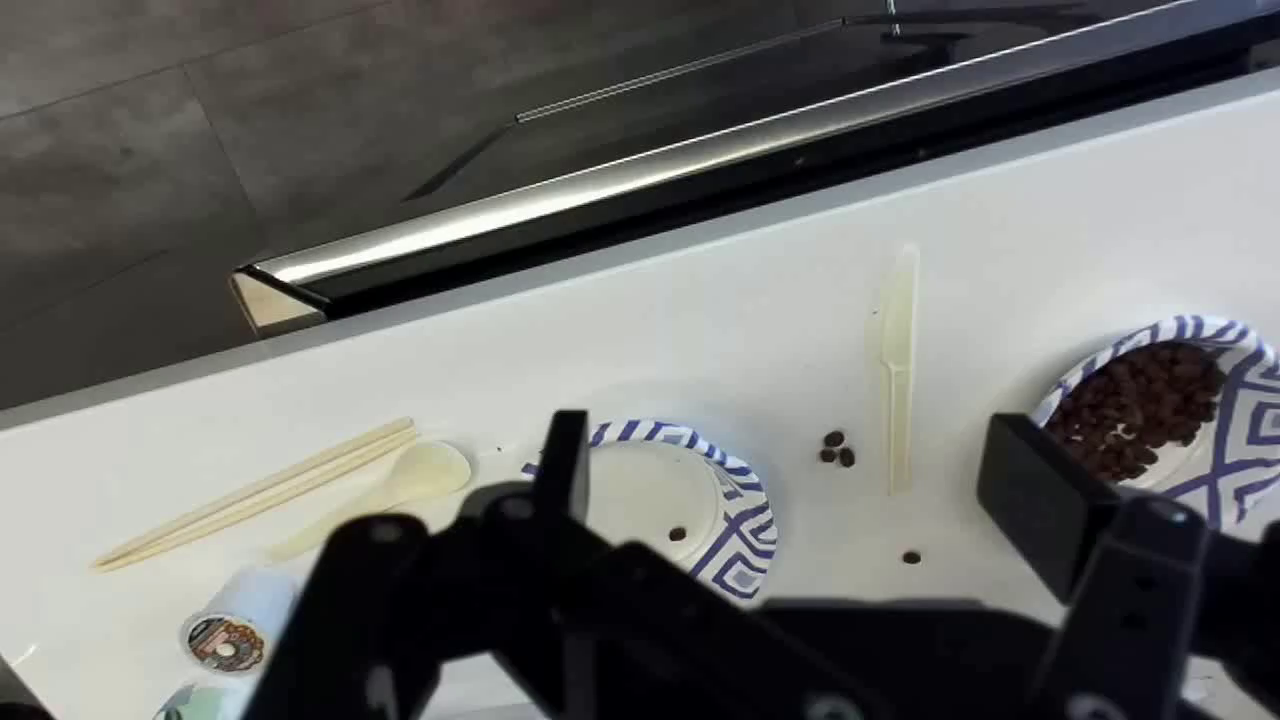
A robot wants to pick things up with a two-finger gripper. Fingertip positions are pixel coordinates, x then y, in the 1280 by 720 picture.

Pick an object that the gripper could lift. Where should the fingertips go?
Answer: [[191, 580], [297, 630]]

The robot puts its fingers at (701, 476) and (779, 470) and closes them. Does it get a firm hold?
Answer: Yes

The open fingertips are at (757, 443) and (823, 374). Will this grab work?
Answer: No

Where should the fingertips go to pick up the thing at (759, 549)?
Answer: [[696, 476], [767, 442]]

